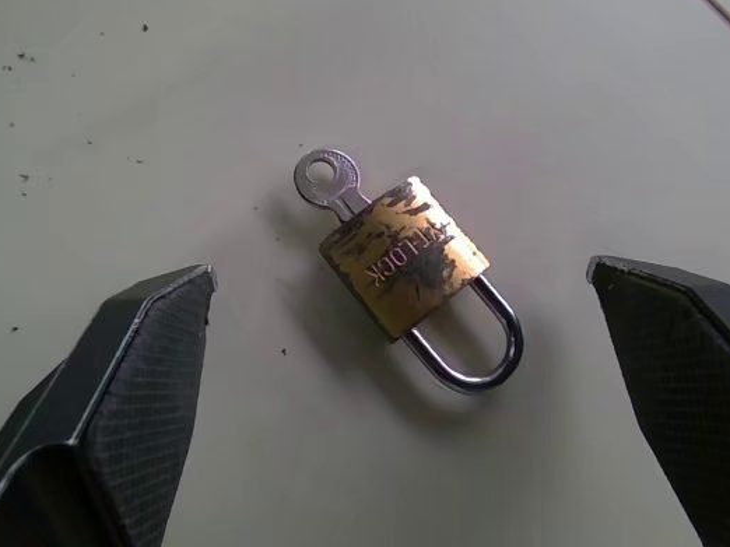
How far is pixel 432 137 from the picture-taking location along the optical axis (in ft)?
0.403

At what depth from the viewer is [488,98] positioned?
12.7 centimetres

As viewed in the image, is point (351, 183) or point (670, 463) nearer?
point (670, 463)

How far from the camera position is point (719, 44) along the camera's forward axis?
0.137 m

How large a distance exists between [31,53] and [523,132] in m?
0.117

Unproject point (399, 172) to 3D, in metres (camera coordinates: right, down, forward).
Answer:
(0.007, -0.022, 0.120)

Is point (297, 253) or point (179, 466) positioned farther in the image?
point (297, 253)

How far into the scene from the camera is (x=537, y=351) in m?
0.109

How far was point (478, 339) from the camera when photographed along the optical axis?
0.363 ft

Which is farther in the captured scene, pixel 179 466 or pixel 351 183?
pixel 351 183

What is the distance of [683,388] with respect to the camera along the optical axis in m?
0.074

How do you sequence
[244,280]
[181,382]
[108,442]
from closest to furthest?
1. [108,442]
2. [181,382]
3. [244,280]

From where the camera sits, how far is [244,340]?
0.362ft

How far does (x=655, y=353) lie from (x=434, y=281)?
0.039 metres

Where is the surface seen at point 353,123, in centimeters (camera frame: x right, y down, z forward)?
(-0.3, -3.4, 12.3)

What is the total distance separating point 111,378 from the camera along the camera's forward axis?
2.46 inches

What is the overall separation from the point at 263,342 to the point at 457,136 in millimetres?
62

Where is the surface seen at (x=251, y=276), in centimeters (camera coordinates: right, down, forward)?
(-2.4, 0.1, 11.4)

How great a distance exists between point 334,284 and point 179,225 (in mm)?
36

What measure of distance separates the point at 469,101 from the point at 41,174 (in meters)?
0.097

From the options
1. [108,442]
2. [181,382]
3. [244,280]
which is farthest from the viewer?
[244,280]

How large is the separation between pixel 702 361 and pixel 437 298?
0.149 ft

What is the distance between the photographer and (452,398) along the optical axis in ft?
0.354
